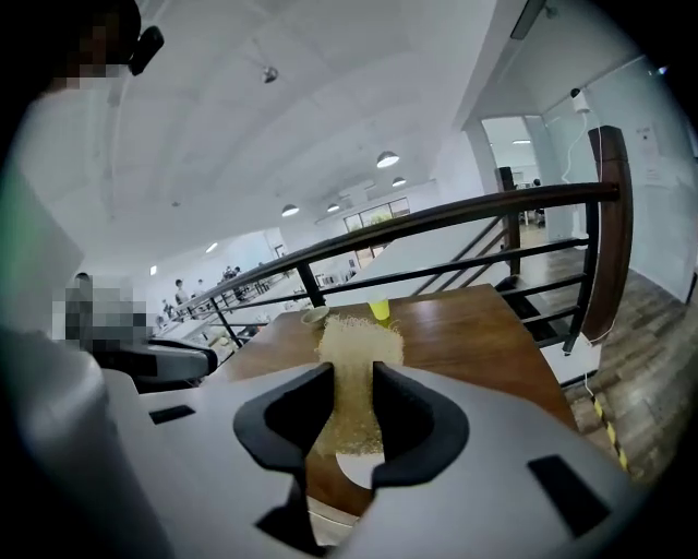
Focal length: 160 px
Locate a sponge and estimate the distance from the camera (cm). Write missing for anything that's not in the picture.
(357, 365), 10 cm
